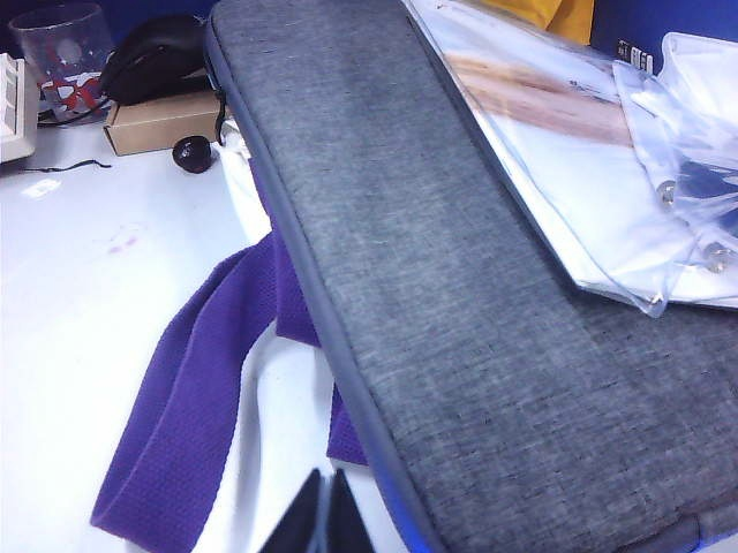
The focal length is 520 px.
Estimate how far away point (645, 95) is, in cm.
30.7
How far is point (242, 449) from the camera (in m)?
0.230
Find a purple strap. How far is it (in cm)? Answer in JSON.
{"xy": [165, 472], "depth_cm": 18.1}
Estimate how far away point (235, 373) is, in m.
0.233
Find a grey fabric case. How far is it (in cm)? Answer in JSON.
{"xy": [534, 417], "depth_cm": 14.3}
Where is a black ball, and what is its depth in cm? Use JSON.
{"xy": [190, 152], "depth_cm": 41.1}
